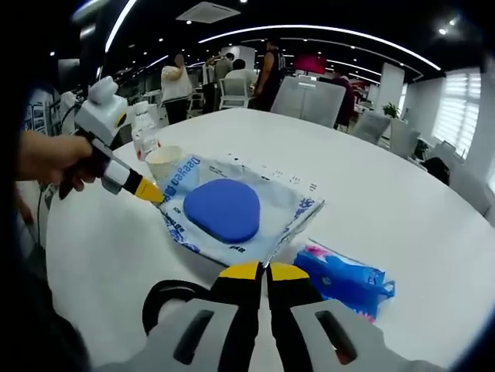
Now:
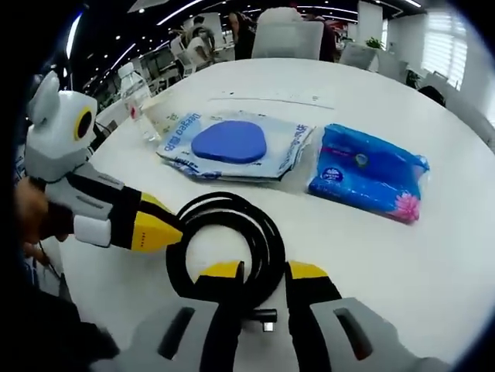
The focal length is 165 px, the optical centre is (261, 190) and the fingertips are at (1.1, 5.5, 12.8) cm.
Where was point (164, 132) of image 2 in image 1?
[161, 181]
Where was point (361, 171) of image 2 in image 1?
[325, 289]
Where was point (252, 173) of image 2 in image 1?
[231, 259]
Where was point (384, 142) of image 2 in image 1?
[355, 267]
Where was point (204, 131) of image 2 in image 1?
[200, 187]
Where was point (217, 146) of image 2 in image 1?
[208, 213]
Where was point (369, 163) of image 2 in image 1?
[333, 286]
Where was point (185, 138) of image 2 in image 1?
[181, 189]
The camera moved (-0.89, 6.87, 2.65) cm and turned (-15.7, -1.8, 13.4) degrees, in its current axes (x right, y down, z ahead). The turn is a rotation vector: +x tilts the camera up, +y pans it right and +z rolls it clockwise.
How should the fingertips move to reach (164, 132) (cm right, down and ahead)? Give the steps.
In image 1: (161, 181)
Lens distortion: too large to triangulate
Depth by eye ≈ 23.5 cm
Right of the camera ≈ -16.8 cm
Down from the camera ≈ -10.0 cm
From the fingertips = (right, down, depth) - fingertips = (-16.8, -10.0, 23.5) - (1.1, 5.5, 12.8) = (-17.9, -15.5, 10.7) cm
If I closed now, would that point be between the fingertips? no
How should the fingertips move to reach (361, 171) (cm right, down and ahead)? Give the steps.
In image 1: (325, 289)
Lens distortion: too large to triangulate
Depth by eye ≈ 15.1 cm
Right of the camera ≈ 10.6 cm
Down from the camera ≈ -2.0 cm
From the fingertips = (right, down, depth) - fingertips = (10.6, -2.0, 15.1) - (1.1, 5.5, 12.8) = (9.5, -7.5, 2.3) cm
If I closed now, would that point be between the fingertips? no
